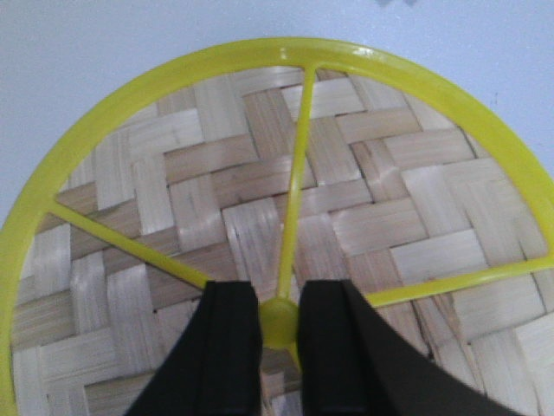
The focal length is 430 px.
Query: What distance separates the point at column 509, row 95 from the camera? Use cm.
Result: 31.7 centimeters.
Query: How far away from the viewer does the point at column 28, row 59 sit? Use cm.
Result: 33.3 centimeters.
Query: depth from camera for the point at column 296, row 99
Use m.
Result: 0.164 meters.
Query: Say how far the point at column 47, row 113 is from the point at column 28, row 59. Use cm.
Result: 4.9 centimeters.
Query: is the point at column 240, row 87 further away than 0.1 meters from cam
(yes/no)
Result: Yes.
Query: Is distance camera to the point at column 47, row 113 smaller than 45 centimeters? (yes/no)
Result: Yes.
